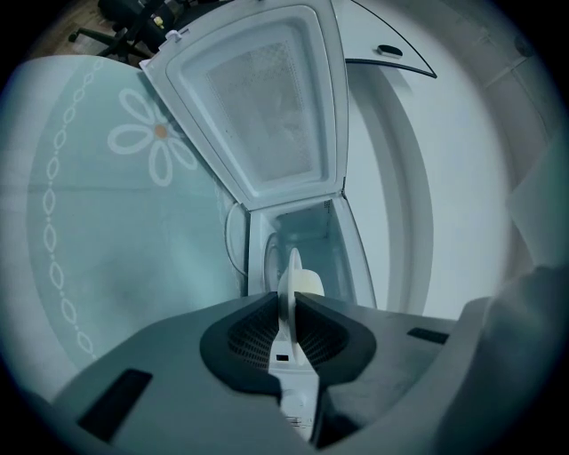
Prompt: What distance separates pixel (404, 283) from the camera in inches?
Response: 24.2 inches

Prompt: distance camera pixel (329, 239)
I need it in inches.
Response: 19.6 inches

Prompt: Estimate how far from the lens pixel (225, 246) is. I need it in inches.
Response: 10.0 inches

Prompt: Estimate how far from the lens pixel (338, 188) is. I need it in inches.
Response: 11.1 inches

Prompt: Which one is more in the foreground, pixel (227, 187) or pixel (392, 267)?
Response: pixel (227, 187)

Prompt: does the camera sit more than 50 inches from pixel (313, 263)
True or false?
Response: false

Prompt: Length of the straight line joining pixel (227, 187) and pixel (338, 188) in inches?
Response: 9.6 inches

